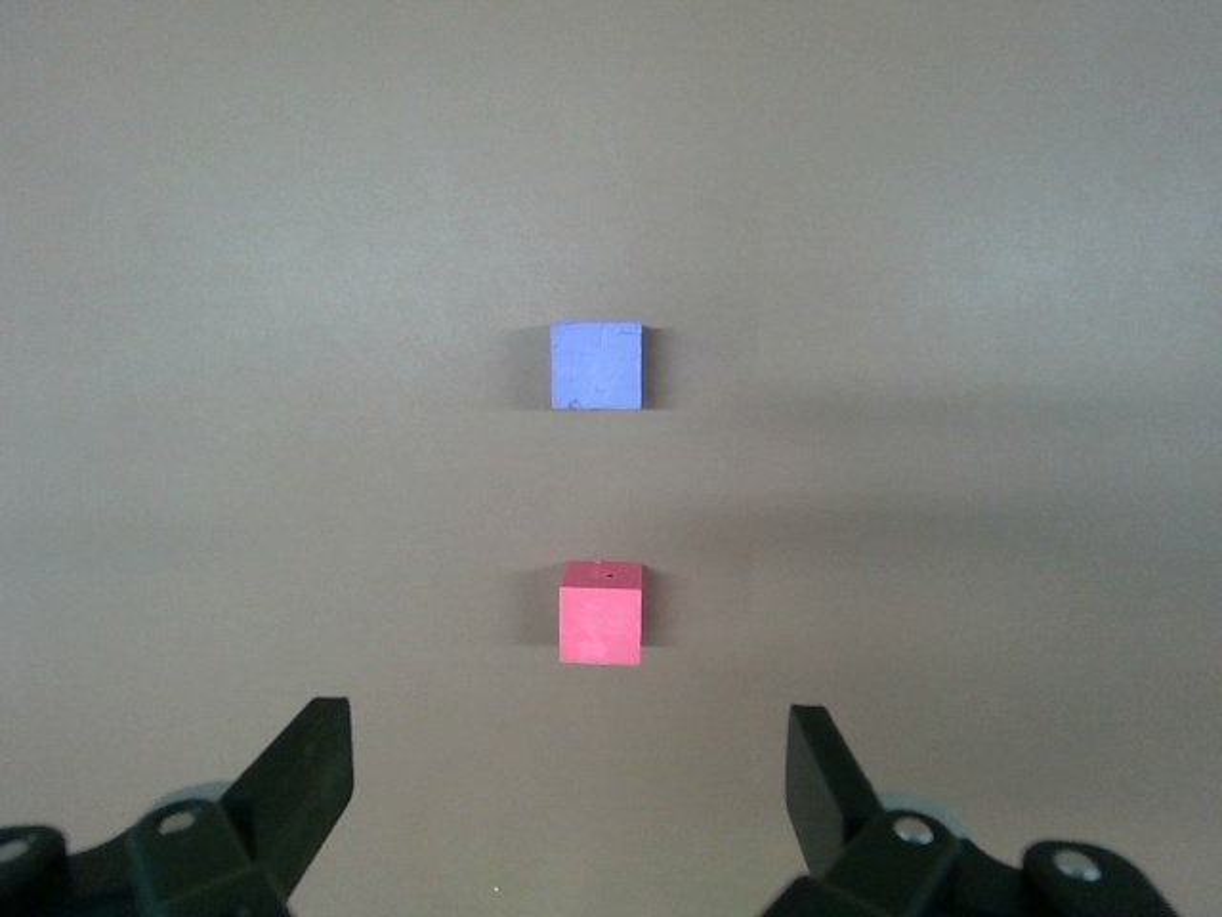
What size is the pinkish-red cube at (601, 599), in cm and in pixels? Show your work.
Physical span ≈ 7.7 cm
Edges: (601, 562), (601, 663)
Span in the image = 663 − 562 = 101 px
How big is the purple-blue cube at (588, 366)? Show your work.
Physical span ≈ 6.0 cm
Edges: (552, 366), (640, 366)
Span in the image = 640 − 552 = 88 px
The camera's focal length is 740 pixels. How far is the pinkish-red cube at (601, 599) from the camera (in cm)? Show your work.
Distance from the camera = focal length × physical span ÷ span in the image = 740 × 7.7 ÷ 101 = 56.4 cm
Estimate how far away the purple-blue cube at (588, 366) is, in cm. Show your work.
Distance from the camera = focal length × physical span ÷ span in the image = 740 × 6.0 ÷ 88 = 50.5 cm
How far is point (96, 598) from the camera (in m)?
0.610
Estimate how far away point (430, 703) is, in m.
0.619
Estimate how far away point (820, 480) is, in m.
0.575
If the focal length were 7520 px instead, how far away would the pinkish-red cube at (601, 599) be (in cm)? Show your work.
Distance from the camera = focal length × physical span ÷ span in the image = 7520 × 7.7 ÷ 101 = 573.3 cm
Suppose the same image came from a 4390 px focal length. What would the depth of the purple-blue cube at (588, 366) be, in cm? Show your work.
Distance from the camera = focal length × physical span ÷ span in the image = 4390 × 6.0 ÷ 88 = 299.3 cm
